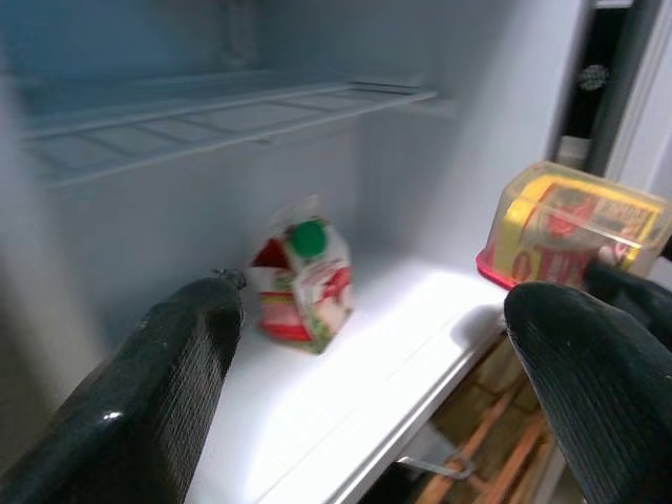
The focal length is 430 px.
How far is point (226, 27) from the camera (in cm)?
46.1
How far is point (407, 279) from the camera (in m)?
0.444
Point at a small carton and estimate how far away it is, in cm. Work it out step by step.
Location: (299, 270)
Edges: (296, 203), (303, 347)
Apparent size = √((303 - 296)² + (347 - 203)²) = 144 px
True size ≈ 11.8 cm
Depth = focal length × true size / apparent size = 430 × 11.8 / 144 = 35.2 cm
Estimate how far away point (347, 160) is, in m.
0.467
